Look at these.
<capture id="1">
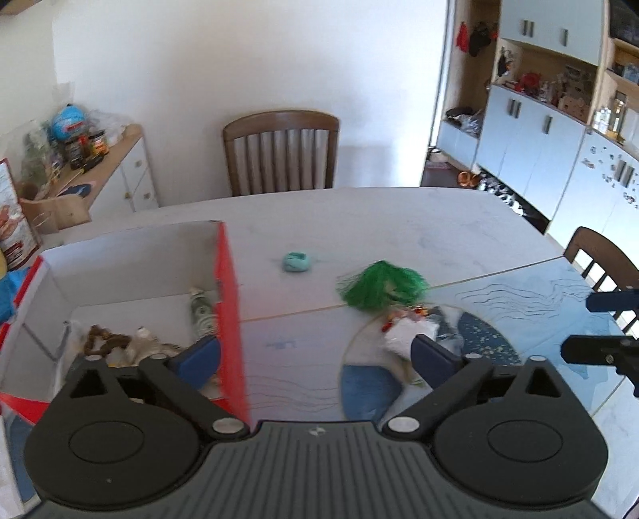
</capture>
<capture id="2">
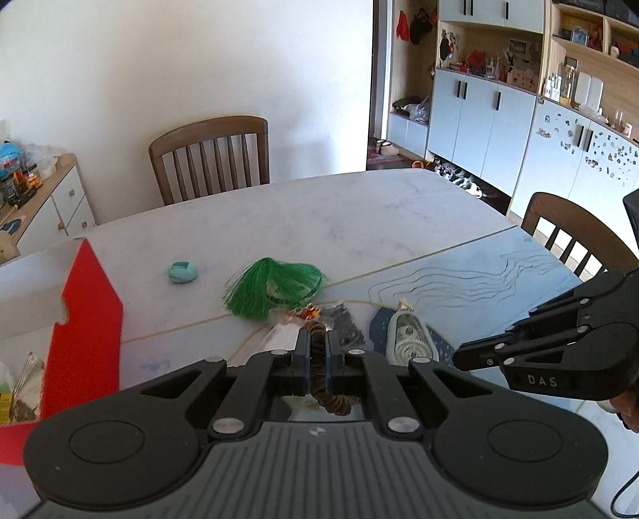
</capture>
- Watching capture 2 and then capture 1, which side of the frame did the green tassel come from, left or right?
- Left.
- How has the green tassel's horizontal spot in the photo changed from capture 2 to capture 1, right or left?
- Right.
